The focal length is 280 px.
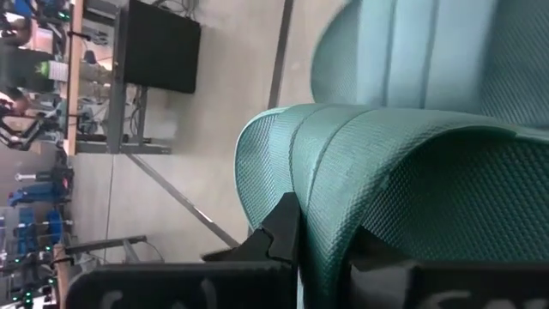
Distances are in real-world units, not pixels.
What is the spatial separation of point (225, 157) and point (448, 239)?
2.058 metres

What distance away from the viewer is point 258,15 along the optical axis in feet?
6.014

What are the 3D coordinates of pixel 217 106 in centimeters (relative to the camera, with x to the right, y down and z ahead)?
(-46.9, -40.3, 218.8)

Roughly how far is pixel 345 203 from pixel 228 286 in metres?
0.043

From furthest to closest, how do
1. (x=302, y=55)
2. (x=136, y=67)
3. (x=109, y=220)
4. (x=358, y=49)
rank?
(x=109, y=220) → (x=136, y=67) → (x=302, y=55) → (x=358, y=49)

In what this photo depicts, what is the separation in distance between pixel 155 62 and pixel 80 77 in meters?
0.657

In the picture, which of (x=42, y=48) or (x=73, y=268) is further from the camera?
(x=73, y=268)

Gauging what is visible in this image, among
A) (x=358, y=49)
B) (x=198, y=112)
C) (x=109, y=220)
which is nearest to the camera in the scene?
(x=358, y=49)

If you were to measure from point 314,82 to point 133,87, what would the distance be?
290.2cm

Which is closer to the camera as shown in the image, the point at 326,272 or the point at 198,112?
the point at 326,272

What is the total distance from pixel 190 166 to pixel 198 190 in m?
0.248

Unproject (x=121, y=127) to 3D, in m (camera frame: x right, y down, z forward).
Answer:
(-1.417, -0.271, 2.514)

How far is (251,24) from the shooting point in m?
1.886

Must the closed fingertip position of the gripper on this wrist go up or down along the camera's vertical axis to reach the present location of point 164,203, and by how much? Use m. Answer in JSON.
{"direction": "down", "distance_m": 0.467}

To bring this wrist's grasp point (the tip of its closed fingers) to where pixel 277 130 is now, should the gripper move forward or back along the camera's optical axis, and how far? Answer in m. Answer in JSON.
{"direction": "forward", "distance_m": 0.027}

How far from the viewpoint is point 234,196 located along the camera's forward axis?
6.666 ft

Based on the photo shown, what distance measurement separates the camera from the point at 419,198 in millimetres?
108

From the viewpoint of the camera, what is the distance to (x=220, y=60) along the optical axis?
216.6cm

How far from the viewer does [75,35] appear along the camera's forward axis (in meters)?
2.054

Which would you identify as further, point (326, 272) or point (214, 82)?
point (214, 82)

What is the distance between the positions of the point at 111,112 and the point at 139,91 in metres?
0.338

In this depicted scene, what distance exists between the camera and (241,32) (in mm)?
1966

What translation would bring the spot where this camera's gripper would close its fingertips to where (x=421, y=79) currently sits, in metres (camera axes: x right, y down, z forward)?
(0.064, -0.059, 0.032)

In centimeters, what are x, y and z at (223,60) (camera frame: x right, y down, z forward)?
(-41.1, -74.2, 212.7)

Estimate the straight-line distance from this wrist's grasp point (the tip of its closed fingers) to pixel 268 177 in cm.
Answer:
3.9

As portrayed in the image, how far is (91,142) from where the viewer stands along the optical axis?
95.68 inches

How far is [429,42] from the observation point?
137mm
